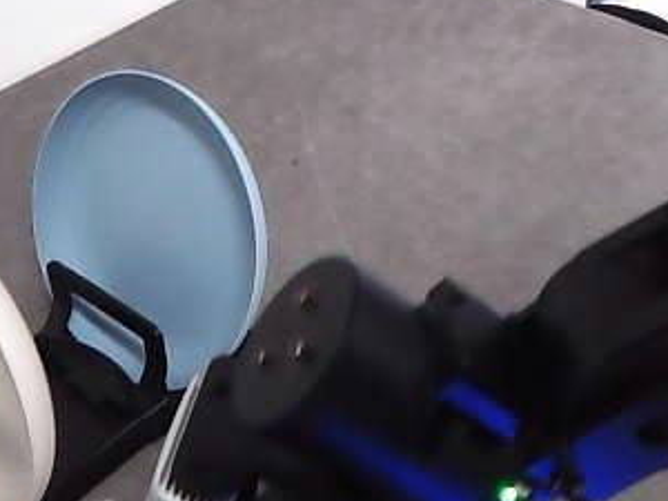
Question: Can you tell how far pixel 504,179 is from the camera?
Answer: It's about 33.1 in away.

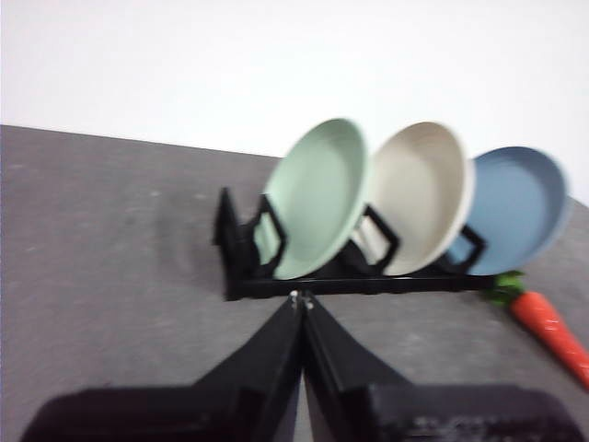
Question: Can you tell how far pixel 351,68 is from the camera?
Answer: It's about 31.8 in away.

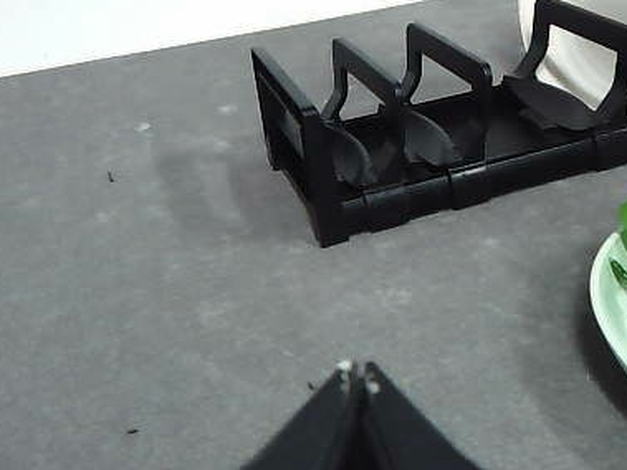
Question: Can you tell how far pixel 604,353 is from the camera?
Answer: It's about 12.1 in away.

